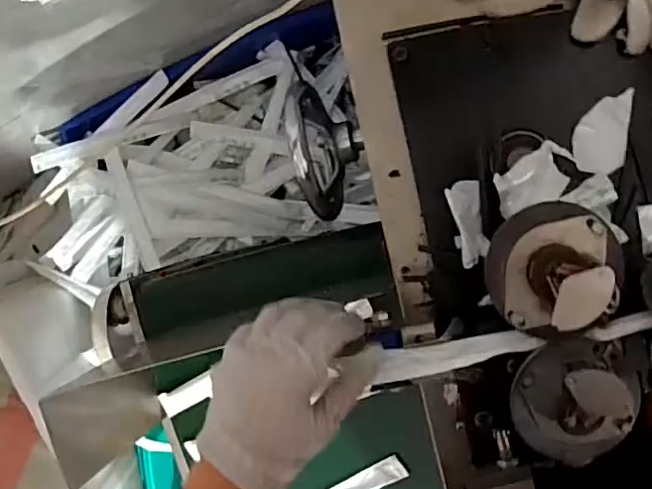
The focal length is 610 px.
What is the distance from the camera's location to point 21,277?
912 millimetres

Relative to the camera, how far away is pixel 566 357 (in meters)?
0.38

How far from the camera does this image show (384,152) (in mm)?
499

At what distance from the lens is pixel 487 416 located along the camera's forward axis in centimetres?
44.6

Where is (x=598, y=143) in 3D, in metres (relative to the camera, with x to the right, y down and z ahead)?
(0.205, -0.084, 0.434)

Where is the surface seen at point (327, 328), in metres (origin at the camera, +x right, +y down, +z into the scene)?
(0.001, 0.053, 0.387)

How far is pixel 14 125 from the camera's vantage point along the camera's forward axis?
34.96 inches

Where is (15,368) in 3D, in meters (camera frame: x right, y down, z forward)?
(-0.437, 0.147, 0.756)

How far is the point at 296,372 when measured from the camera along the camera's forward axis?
36.1 cm

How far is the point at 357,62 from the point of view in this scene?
49.1 cm

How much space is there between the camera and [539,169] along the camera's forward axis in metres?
0.45

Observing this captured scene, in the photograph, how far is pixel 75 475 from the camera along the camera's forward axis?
537 millimetres
